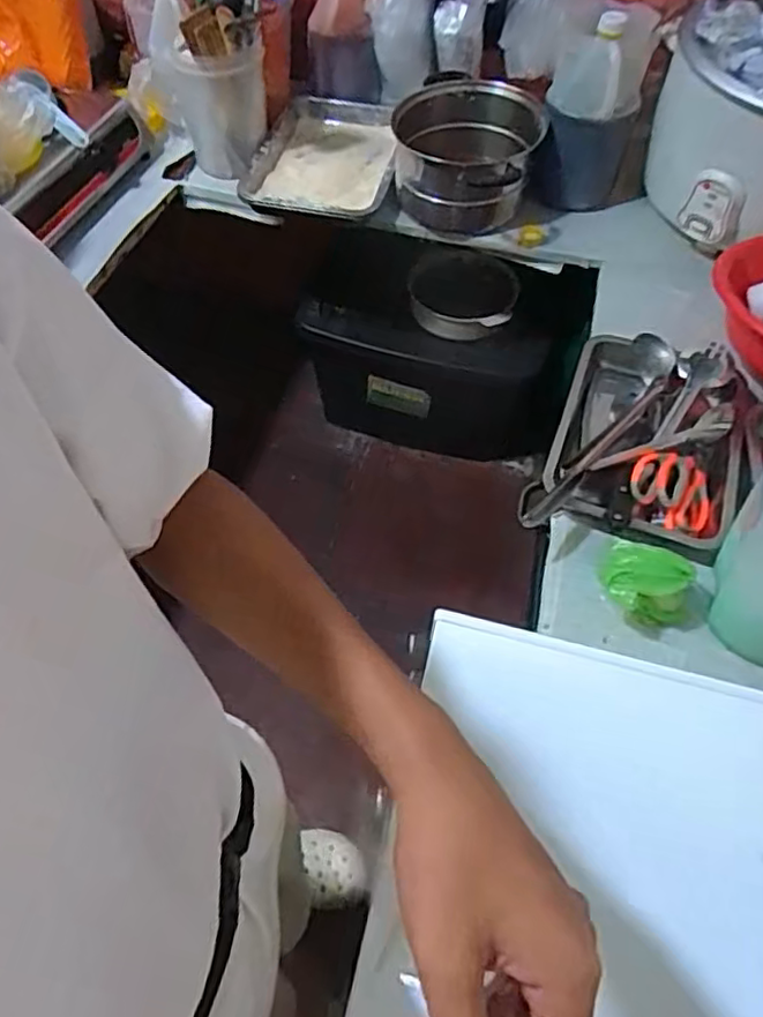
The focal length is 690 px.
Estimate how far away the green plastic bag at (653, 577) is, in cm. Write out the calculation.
Opposite edges: (597, 573), (697, 573)
True size ~ 10.7 cm
Apparent size = 697 - 597 = 100 px
Depth = focal length * true size / apparent size = 690 * 10.7 / 100 = 73.8 cm
